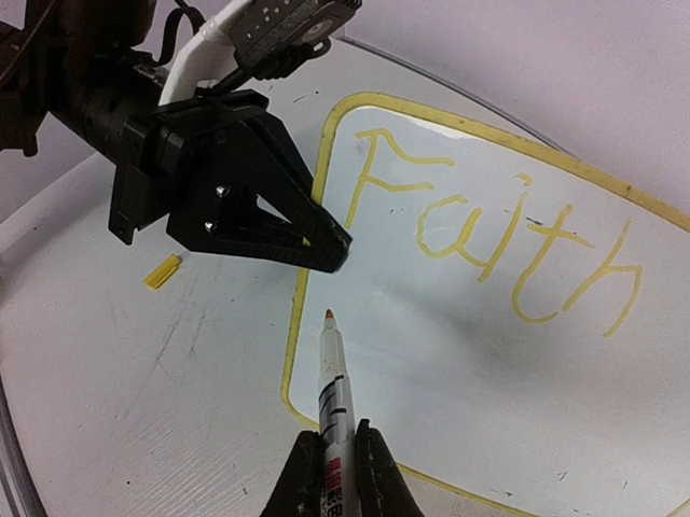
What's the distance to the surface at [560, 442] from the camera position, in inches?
6.5 in
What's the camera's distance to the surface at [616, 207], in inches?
4.6 in
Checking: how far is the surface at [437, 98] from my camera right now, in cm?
50.4 cm
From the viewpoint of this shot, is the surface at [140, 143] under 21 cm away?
Yep
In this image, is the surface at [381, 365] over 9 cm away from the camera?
Yep
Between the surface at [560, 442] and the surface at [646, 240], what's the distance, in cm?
12.2 cm
